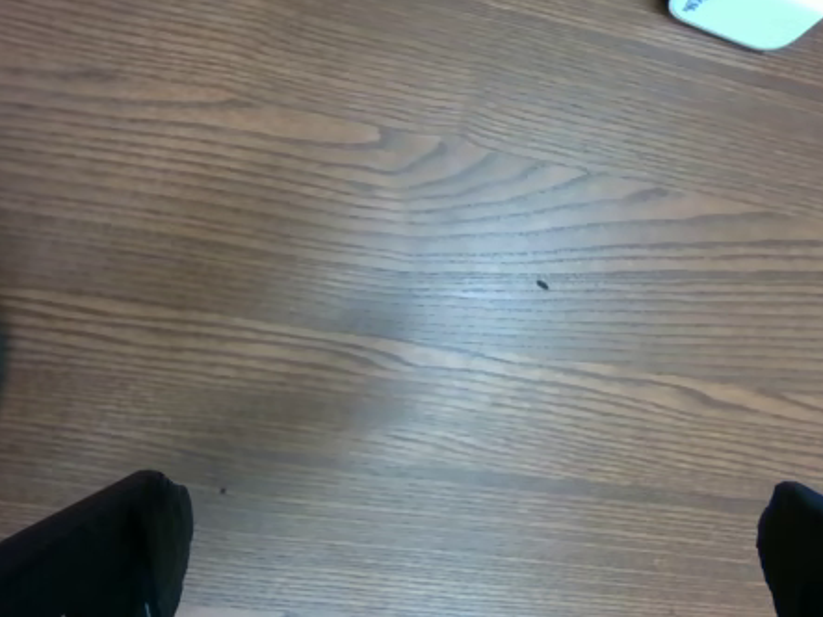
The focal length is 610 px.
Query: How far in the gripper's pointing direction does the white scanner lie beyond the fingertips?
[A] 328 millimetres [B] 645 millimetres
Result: [A]
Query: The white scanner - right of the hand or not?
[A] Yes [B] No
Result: [A]
